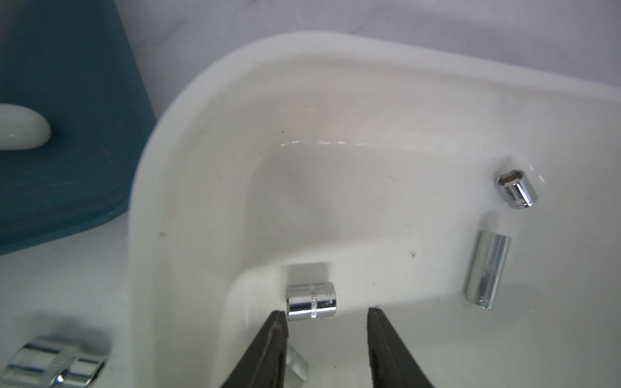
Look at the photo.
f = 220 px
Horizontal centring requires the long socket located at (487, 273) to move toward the left.
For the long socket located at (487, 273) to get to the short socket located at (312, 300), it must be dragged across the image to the left.
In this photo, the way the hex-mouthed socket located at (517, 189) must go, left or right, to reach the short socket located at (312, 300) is left.
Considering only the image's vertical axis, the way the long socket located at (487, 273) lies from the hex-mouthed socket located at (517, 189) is down.
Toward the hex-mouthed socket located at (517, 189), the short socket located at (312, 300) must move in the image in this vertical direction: up.
